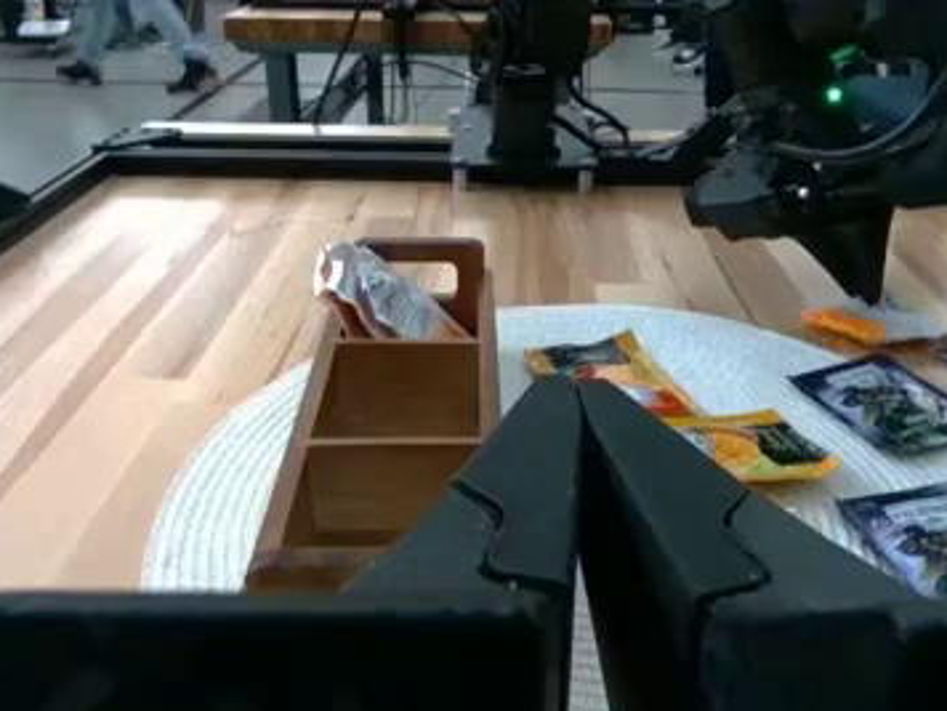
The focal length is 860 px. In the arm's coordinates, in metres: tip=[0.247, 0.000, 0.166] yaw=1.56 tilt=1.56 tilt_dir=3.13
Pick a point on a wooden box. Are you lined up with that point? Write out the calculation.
Wooden box: pixel (400, 400)
Spot straight below the gripper: below the picture
Gap right in the picture ≈ -0.060 m
Gap up in the picture ≈ 0.240 m
Picture right, in the arm's axes = (cos(yaw), sin(yaw)) = (cos(1.56), sin(1.56)) = (0.011, 1.000)
Picture up, in the arm's axes = (-sin(yaw), cos(yaw)) = (-1.000, 0.011)
Move = gap right × picture right + gap up × picture up = -0.060 × (0.011, 1.000) + 0.240 × (-1.000, 0.011) = (-0.241, -0.057) m
Target = tip + move = (0.247, 0.000) + (-0.241, -0.057) = (0.006, -0.057) m
Length of the move = √((-0.241)² + (-0.057)²) = 0.248 m
Lined up (within 0.02 m)? 0.248 ≥ 0.02, so no
